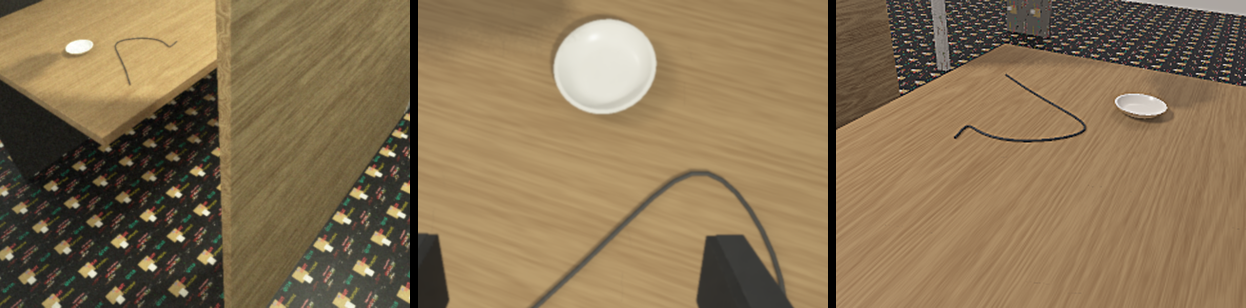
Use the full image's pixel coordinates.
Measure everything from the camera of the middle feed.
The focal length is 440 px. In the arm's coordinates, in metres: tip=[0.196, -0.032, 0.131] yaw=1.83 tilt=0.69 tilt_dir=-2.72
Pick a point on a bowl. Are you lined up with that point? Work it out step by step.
Bowl: pixel (604, 66)
Going straight down, the gripper lands at: (620, 278)
Gap right in the image ≈ -0.010 m
Gap up in the image ≈ 0.164 m
Image right, in the arm's axes = (cos(yaw), sin(yaw)) = (cos(1.83), sin(1.83)) = (-0.256, 0.967)
Image up, in the arm's axes = (-sin(yaw), cos(yaw)) = (-0.967, -0.256)
Move = gap right × image right + gap up × image up = -0.010 × (-0.256, 0.967) + 0.164 × (-0.967, -0.256) = (-0.156, -0.052) m
New position = tip + move = (0.196, -0.032) + (-0.156, -0.052) = (0.040, -0.084) m
Distance to move = √((-0.156)² + (-0.052)²) = 0.164 m
Lined up (within 0.02 m)? 0.164 ≥ 0.02, so no
